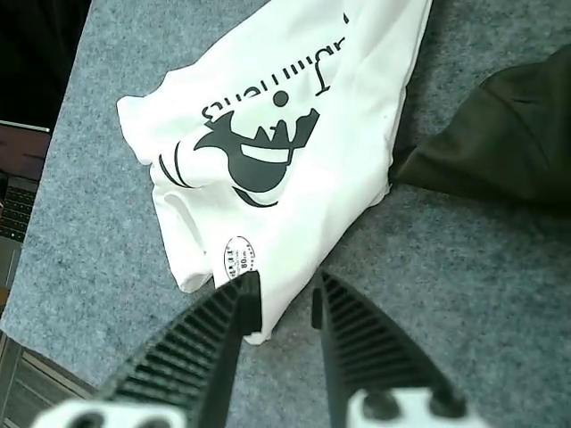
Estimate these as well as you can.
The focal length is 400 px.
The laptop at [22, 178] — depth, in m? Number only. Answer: 0.690
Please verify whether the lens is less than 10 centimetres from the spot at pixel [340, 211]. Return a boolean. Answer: False
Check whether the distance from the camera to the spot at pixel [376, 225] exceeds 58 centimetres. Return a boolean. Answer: False
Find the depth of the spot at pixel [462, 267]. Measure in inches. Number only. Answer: 9.2
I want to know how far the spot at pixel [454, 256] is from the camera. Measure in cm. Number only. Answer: 23.5
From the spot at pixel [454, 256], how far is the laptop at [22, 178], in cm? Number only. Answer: 70.5
